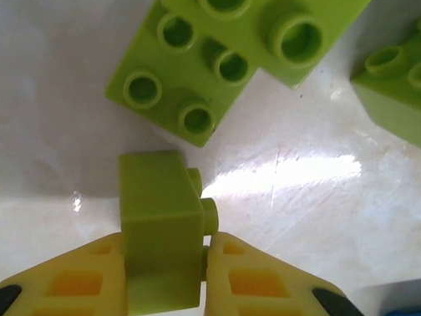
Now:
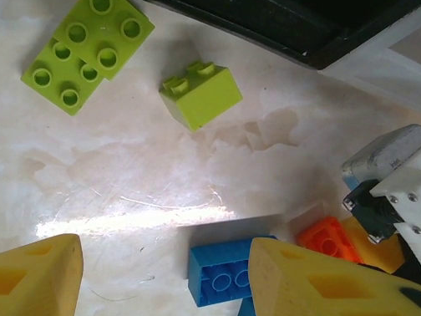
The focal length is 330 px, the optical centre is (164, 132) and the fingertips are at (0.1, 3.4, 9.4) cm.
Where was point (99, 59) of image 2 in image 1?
[280, 46]
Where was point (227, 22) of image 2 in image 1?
out of view
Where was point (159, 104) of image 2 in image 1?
[348, 102]
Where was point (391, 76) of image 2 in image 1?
out of view
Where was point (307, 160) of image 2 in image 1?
out of view
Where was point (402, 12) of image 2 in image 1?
out of view
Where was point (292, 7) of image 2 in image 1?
out of view
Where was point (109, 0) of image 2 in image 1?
out of view
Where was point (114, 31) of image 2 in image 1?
out of view
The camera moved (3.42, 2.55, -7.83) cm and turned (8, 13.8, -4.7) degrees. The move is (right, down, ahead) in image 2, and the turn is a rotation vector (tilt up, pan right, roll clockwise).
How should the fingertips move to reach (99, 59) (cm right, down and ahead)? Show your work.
Same point in image 1: (280, 46)
Lens distortion: small
Without the rotation = (280, 46) rotated by (-8, -13.8, 4.7) degrees = (199, 103)
Disparity in x = 199 − 99 = 100 px
Pixels from centre = 199 − 164 = 35 px
Depth = (focal length × move right − pixels from centre × move ahead) ÷ disparity = (330 × 3.42 − 35 × (-7.83)) ÷ 100 = (1128.6 − (-274.05)) ÷ 100 = 1402.65 ÷ 100 = 14.0 cm
Right of the camera = (x − centre x) × depth ÷ focal length = (99 − 164) × 14.0 ÷ 330 = -2.8 cm
Down from the camera = (y − centre y) × depth ÷ focal length = (59 − 132) × 14.0 ÷ 330 = -3.1 cm
Offset = (right, down, depth) − fingertips = (-2.8, -3.1, 14.0) − (0.1, 3.4, 9.4) = (-2.9, -6.5, 4.6) cm
Would closing now pinch that exact spot? no
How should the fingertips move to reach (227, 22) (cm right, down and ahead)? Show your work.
Same point in image 1: out of view, so can't triangulate
Depth by eye ≈ 15.3 cm
Right of the camera = (x − centre x) × depth ÷ focal length = (227 − 164) × 15.3 ÷ 330 = 2.9 cm
Down from the camera = (y − centre y) × depth ÷ focal length = (22 − 132) × 15.3 ÷ 330 = -5.1 cm
Offset = (right, down, depth) − fingertips = (2.9, -5.1, 15.3) − (0.1, 3.4, 9.4) = (2.8, -8.5, 5.9) cm
Would closing now pinch that exact spot? no
